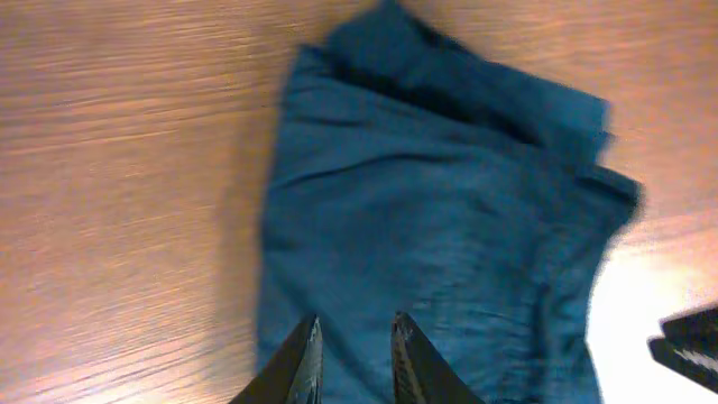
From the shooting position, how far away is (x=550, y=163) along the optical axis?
0.289 metres

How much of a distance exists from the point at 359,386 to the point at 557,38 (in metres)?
0.309

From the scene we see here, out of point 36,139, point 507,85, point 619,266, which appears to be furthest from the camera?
point 619,266

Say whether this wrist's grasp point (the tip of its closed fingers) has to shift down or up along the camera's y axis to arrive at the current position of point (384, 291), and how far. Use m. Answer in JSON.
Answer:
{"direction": "down", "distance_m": 0.031}

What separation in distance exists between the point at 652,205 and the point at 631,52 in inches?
5.16

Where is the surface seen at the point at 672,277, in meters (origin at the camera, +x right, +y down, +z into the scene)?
(0.275, 0.066, 0.317)

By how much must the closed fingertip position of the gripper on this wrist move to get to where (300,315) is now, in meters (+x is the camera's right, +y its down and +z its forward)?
(-0.042, 0.046, 0.162)

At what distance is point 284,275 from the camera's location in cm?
25.4

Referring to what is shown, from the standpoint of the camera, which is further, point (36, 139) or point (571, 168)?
point (571, 168)

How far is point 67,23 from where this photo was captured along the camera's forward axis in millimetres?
224

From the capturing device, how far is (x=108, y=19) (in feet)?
0.748

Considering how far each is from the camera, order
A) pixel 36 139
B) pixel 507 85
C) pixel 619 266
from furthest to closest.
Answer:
1. pixel 619 266
2. pixel 507 85
3. pixel 36 139

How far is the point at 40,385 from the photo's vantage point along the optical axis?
0.229 m

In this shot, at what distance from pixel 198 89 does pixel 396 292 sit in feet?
0.648

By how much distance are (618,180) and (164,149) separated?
34.7cm

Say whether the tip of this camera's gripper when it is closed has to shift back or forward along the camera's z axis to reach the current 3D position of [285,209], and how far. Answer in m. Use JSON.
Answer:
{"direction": "forward", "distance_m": 0.158}

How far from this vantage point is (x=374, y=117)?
262mm

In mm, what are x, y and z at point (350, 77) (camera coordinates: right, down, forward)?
(-7, -88, 258)

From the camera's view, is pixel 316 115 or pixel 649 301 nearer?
pixel 316 115

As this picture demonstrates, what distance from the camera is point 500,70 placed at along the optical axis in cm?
27.6

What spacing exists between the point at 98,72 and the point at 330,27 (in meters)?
0.153

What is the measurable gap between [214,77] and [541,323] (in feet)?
1.010

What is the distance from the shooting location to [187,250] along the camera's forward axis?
24.2 cm

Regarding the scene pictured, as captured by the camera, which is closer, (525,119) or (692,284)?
(525,119)

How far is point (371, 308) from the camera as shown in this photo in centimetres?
26.7

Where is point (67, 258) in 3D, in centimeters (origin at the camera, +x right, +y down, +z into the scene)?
(-18.6, 3.6, 22.9)

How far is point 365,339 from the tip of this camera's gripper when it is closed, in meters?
0.184
